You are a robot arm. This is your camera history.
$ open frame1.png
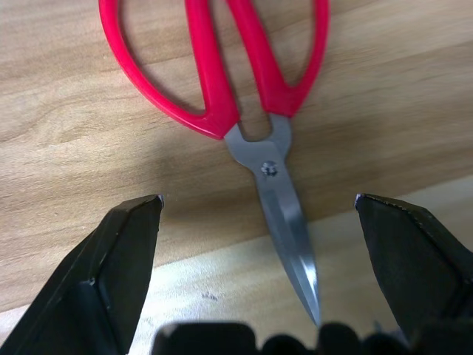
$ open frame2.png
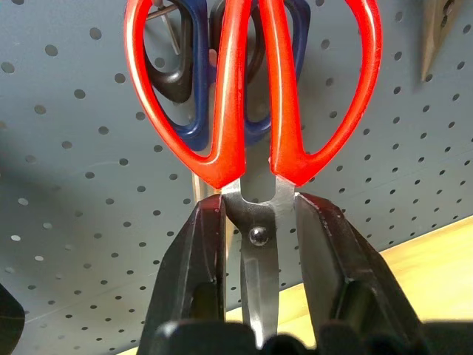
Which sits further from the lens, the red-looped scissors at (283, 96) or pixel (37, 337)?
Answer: pixel (37, 337)
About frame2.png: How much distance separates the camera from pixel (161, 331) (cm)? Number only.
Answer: 5.8
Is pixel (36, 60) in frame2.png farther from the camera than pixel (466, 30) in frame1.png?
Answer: Yes.
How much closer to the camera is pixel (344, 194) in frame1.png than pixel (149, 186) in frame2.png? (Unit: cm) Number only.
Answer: 8.5
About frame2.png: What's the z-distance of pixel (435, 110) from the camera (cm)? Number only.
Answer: 21.7
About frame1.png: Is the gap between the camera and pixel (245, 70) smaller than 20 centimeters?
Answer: Yes.
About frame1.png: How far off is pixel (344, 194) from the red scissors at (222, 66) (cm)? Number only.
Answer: 7.3
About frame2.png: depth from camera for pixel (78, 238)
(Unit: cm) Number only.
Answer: 22.5
